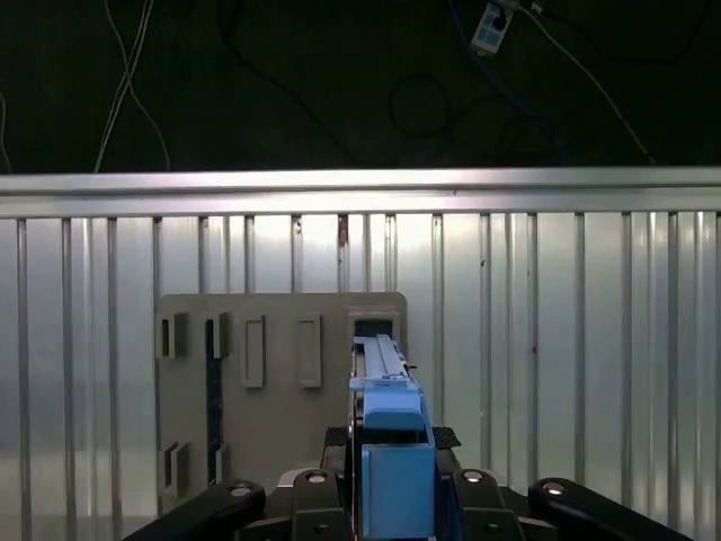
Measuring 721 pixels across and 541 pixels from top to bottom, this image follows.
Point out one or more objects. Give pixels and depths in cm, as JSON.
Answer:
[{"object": "ribbed aluminium table", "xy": [586, 339], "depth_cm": 37.6}, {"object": "disk", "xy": [389, 452], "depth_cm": 12.4}, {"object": "grey plate", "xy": [276, 384], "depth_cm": 37.1}]

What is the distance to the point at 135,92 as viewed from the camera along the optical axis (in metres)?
1.25

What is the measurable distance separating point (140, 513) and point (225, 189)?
0.29 meters

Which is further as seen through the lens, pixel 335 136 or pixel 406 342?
pixel 335 136

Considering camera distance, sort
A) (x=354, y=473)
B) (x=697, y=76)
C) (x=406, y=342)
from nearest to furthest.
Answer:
1. (x=354, y=473)
2. (x=406, y=342)
3. (x=697, y=76)

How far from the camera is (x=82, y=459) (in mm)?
384

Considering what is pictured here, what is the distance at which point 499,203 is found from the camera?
37.7 centimetres

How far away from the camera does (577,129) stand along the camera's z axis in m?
1.21

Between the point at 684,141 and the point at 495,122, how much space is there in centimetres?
52.0

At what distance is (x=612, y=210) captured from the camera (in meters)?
0.37

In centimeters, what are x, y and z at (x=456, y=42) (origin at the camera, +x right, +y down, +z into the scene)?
(27.0, -63.5, 121.0)

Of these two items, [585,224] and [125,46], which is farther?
[125,46]

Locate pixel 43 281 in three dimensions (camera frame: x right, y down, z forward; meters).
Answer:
(-0.272, 0.005, 0.383)

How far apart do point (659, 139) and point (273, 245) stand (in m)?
1.27

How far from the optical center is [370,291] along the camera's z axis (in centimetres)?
37.9

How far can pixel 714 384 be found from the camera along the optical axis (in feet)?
1.23

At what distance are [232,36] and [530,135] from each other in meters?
0.87

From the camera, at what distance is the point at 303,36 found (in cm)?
122.4
